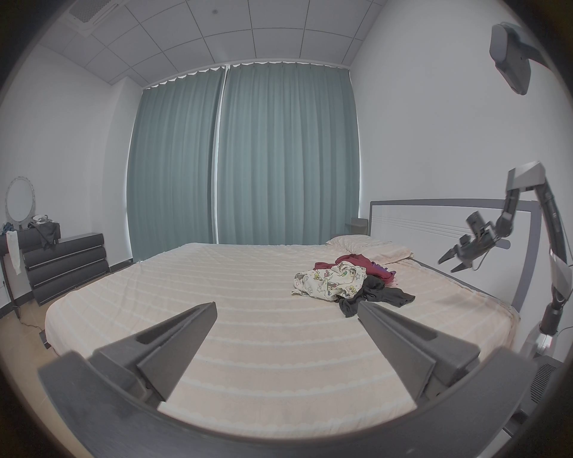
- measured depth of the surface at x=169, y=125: 1.58 meters
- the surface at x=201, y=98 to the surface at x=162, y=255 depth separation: 0.47 meters
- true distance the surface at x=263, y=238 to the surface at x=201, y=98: 2.13 meters
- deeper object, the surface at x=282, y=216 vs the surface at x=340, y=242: The surface at x=282, y=216
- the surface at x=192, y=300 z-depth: 0.54 meters
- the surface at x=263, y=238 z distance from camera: 1.86 meters
